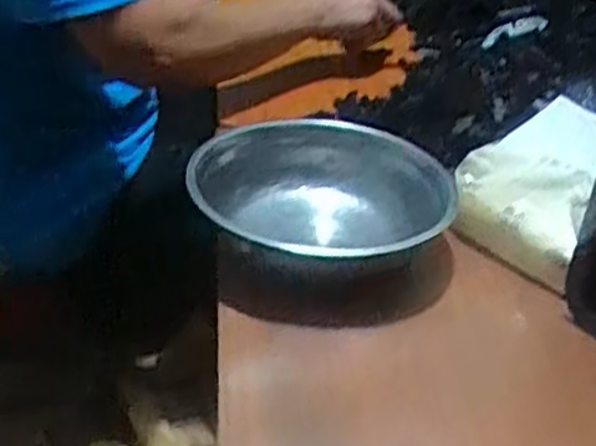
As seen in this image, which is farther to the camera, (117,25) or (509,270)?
(117,25)

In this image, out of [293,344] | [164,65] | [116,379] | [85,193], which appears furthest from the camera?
[116,379]

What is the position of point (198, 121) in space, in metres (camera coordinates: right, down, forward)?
(-0.131, -0.134, 1.088)

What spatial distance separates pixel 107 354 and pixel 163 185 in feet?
1.395

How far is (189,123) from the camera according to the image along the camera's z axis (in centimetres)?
107.8

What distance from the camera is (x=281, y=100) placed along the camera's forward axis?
0.976 meters

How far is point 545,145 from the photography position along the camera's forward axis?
0.692 metres

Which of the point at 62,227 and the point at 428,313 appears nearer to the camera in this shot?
the point at 428,313

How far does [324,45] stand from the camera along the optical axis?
1.108 meters

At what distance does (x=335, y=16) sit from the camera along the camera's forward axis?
3.442 ft

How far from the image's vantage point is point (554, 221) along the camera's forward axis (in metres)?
0.662

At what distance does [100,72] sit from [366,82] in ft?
1.142

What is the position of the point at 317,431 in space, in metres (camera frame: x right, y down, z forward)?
(0.012, 0.128, 0.507)

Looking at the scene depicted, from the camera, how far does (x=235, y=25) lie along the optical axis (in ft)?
3.058

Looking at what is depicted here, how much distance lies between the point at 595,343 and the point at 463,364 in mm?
107

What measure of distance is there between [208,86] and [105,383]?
0.735 m

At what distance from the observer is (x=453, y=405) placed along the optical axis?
1.744 feet

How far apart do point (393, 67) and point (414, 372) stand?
68.8cm

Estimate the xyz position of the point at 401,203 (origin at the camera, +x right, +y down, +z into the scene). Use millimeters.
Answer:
(91, -18, 733)

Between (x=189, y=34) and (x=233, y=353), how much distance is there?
431 millimetres

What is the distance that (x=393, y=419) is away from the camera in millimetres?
514

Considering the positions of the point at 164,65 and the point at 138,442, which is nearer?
the point at 164,65

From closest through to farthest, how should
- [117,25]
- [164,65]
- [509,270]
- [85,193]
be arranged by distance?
[509,270] < [117,25] < [164,65] < [85,193]
